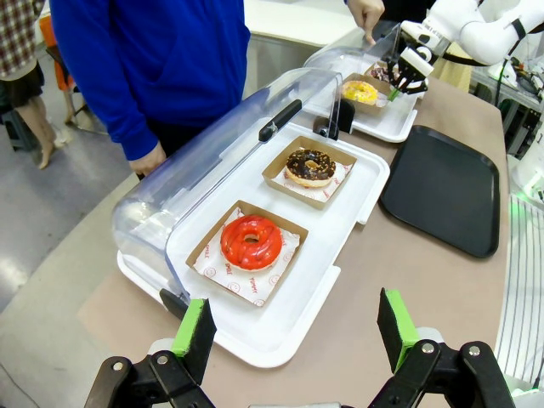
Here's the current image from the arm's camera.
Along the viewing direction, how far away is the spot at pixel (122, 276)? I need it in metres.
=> That's 0.443 meters.
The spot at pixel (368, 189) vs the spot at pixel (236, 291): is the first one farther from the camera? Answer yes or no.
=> Yes
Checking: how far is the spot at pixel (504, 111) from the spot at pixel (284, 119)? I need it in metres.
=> Looks like 2.172 meters.
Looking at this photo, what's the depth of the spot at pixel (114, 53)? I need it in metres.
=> About 0.495 meters.
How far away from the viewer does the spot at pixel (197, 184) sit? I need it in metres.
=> It's roughly 0.318 meters from the lens.
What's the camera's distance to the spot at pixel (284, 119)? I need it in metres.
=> It's roughly 0.361 meters from the lens.
